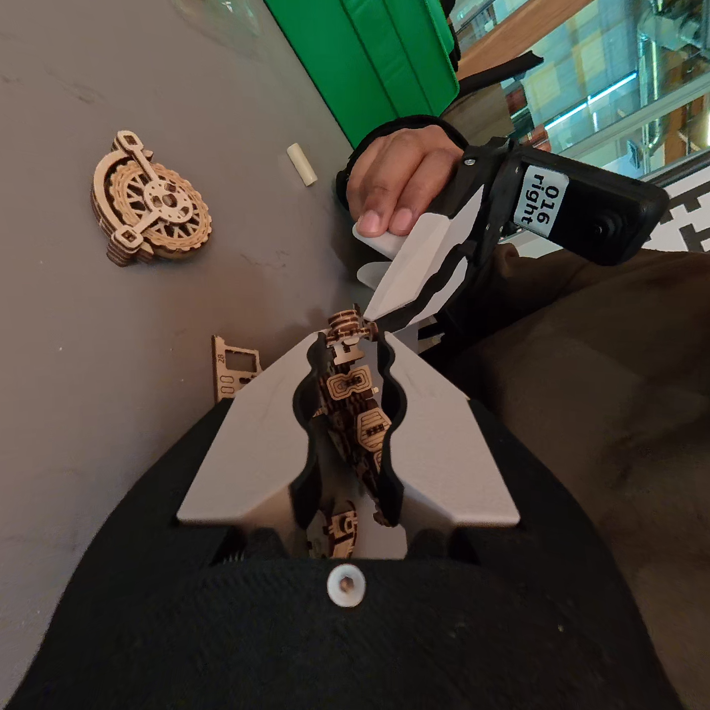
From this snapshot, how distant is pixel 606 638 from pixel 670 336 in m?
0.312

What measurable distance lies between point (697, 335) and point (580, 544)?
0.996ft

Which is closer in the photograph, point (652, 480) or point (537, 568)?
point (537, 568)

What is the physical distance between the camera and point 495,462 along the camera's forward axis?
75mm

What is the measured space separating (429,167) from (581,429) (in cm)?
21.8

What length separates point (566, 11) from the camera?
75.64 inches

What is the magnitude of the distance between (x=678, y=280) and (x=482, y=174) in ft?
0.842

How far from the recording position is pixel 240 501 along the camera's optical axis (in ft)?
0.213

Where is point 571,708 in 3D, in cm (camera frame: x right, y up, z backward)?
(2.6, -4.3, -3.8)

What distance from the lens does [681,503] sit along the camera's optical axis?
196mm

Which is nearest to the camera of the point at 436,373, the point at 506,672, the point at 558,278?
the point at 506,672

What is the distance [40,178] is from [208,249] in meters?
0.056

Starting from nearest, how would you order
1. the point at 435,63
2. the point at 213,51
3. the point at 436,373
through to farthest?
the point at 436,373
the point at 213,51
the point at 435,63

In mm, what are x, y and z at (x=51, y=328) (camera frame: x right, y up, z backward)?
(-89, 7, -94)

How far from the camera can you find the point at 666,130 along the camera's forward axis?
3495 millimetres

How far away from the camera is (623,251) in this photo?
0.639 ft

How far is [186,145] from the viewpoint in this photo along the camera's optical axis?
156 millimetres

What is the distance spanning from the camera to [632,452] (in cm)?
22.4

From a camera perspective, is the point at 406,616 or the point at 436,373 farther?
the point at 436,373

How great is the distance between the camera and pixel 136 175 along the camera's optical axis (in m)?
0.115

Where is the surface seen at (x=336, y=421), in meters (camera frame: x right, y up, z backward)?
(-0.009, -0.033, -0.157)

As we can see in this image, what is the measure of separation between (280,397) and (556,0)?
2904mm
